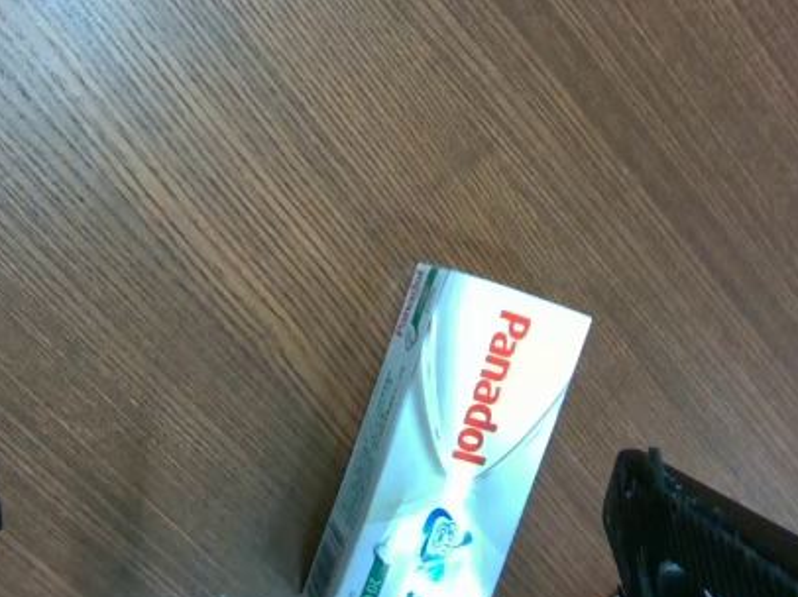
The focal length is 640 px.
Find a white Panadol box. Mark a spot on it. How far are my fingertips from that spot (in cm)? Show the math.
Where the fingertips would meet: at (298, 482), depth ≈ 9.5 cm
White Panadol box: at (484, 352), depth ≈ 19.0 cm
Forward = object depth − fingertip depth = 19.0 − 9.5 = 9.5 cm
Right of the fingertips ≈ 5.4 cm
Down from the fingertips ≈ -0.5 cm
Straight-line distance = √(forward² + right² + down²) = √(9.5² + 5.4² + (-0.5)²) = 10.9 cm
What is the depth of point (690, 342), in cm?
23.0
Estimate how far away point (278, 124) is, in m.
0.197
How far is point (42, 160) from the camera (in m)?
0.186
